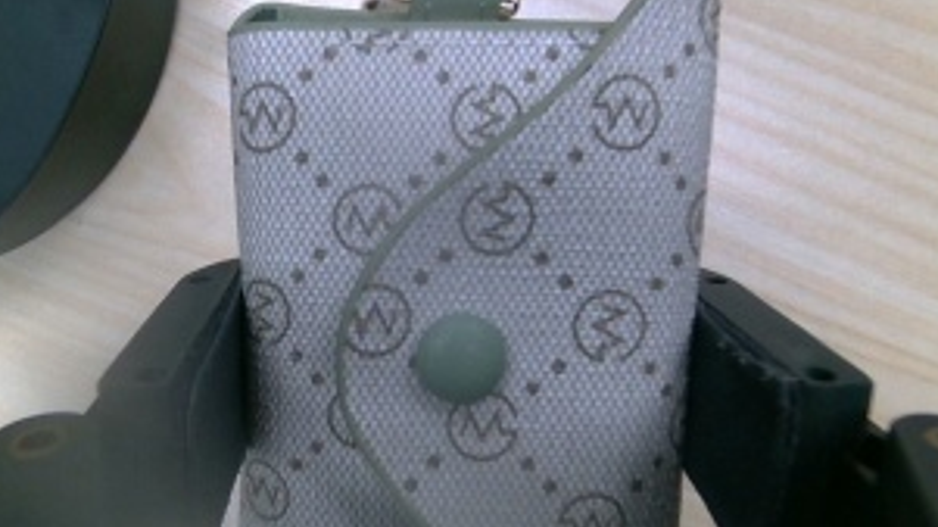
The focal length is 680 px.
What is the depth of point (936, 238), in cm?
15.2
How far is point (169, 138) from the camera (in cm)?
16.2
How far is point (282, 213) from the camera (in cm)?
7.8
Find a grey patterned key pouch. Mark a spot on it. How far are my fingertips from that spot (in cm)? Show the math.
Where the fingertips would meet: pixel (442, 304), depth ~ 11.2 cm
Grey patterned key pouch: pixel (469, 148), depth ~ 7.5 cm
Forward = object depth - fingertip depth = 7.5 - 11.2 = -3.7 cm
Right of the fingertips ~ 0.0 cm
Down from the fingertips ~ -1.9 cm
Distance = sqrt(forward**2 + right**2 + down**2) = sqrt((-3.7)**2 + 0.0**2 + (-1.9)**2) = 4.2 cm
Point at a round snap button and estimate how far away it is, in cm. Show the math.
Pixel: (459, 357)
Opposite edges: (441, 397), (480, 319)
Apparent size = sqrt((480 - 441)**2 + (397 - 319)**2) = 87 px
Real size ~ 1.0 cm
Depth = focal length * real size / apparent size = 680 * 1.0 / 87 = 7.8 cm
